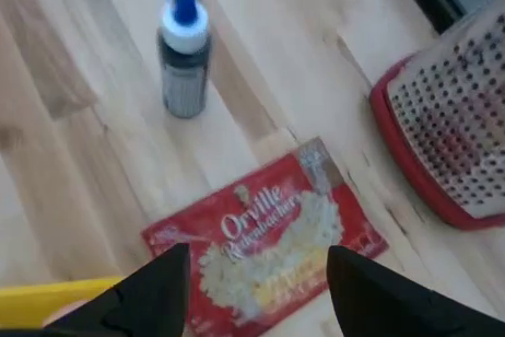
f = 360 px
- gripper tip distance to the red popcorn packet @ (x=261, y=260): 0.154 m
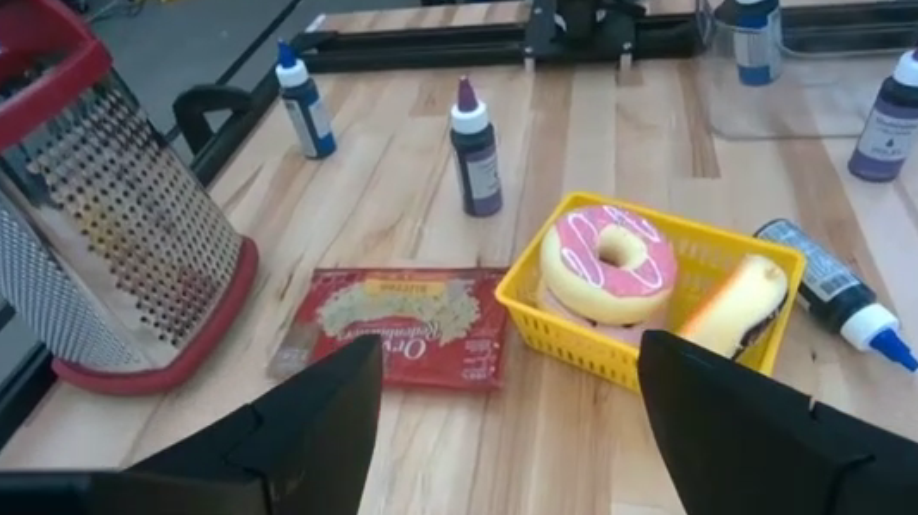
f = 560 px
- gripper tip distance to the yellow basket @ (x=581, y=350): 0.233 m
